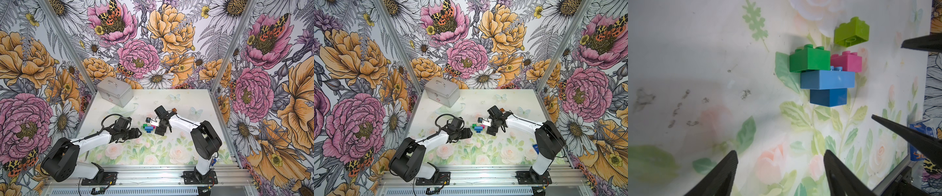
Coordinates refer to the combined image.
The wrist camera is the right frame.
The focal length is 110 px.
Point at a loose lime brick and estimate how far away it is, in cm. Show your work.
Pixel: (851, 32)
Edge pixels: (848, 22), (854, 45)
Span in the image = √((854 − 848)² + (45 − 22)²) = 24 px
Real span ≈ 3.5 cm
Depth = focal length × real span ÷ span in the image = 110 × 3.5 ÷ 24 = 16.0 cm
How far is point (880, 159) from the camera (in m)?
0.276
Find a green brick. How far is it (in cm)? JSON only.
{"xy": [810, 60], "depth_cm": 11.0}
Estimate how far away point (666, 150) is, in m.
0.086
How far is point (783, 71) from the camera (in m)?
0.130
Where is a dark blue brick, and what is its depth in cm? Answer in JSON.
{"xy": [828, 98], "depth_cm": 13.1}
